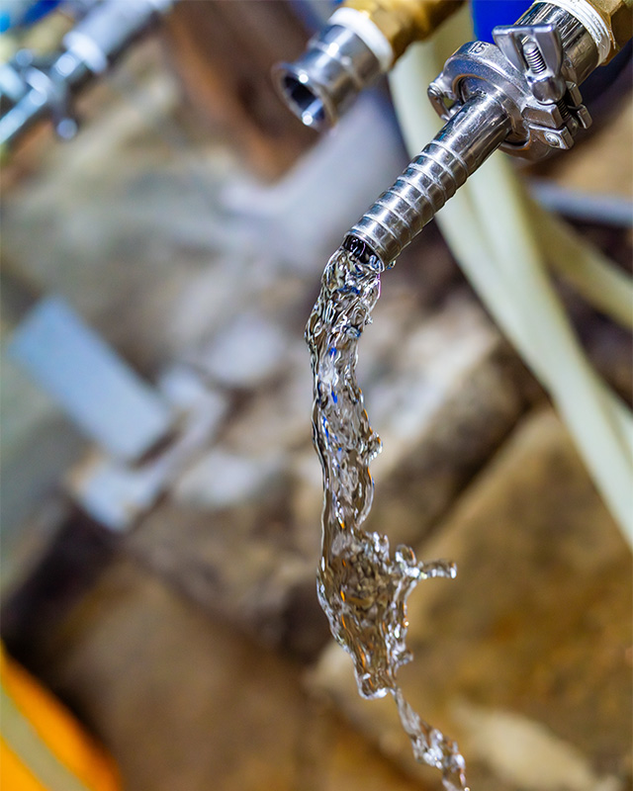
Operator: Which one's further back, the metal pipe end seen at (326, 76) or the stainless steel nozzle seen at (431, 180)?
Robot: metal pipe end
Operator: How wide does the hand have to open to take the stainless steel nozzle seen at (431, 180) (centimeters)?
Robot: 1.8
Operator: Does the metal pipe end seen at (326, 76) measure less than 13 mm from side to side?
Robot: no
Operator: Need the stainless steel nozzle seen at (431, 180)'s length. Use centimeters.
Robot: 7.2
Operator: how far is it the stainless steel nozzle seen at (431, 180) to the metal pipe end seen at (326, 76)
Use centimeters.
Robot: 11.9
